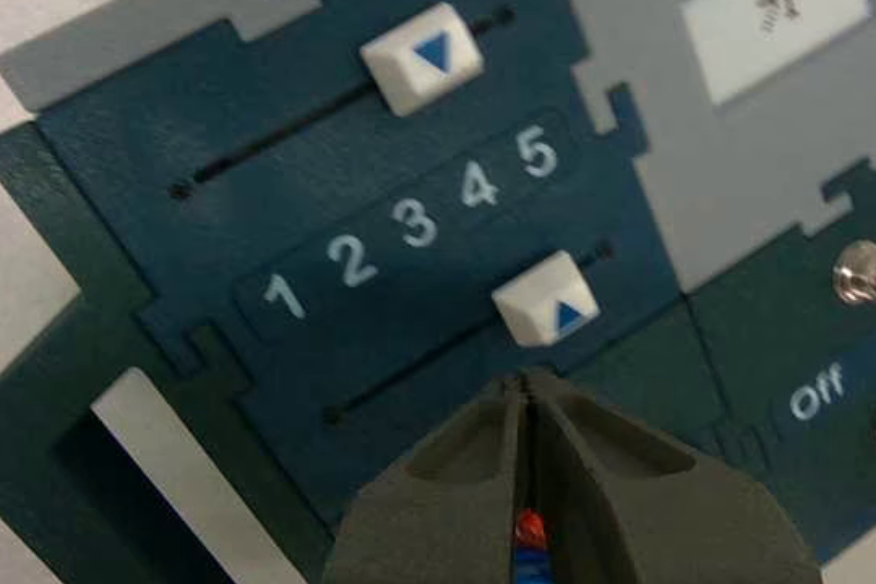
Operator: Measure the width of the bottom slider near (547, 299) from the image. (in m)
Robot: 0.019 metres
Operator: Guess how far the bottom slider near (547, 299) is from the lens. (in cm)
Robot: 14.3 centimetres
